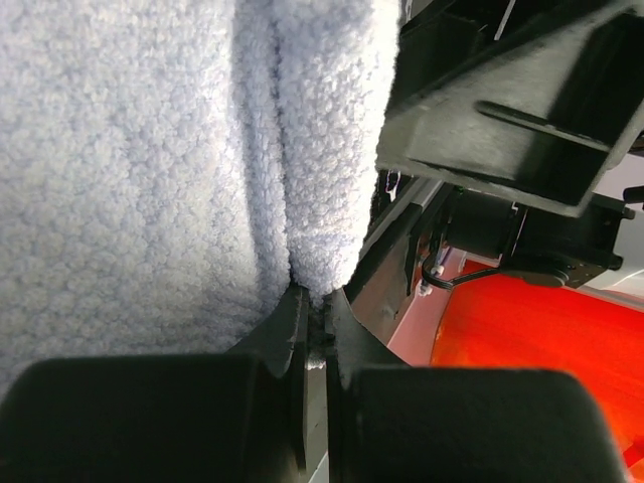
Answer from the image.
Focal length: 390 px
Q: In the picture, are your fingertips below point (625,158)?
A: Yes.
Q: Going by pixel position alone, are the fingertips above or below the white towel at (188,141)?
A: Below.
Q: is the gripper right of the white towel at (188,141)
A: Yes.
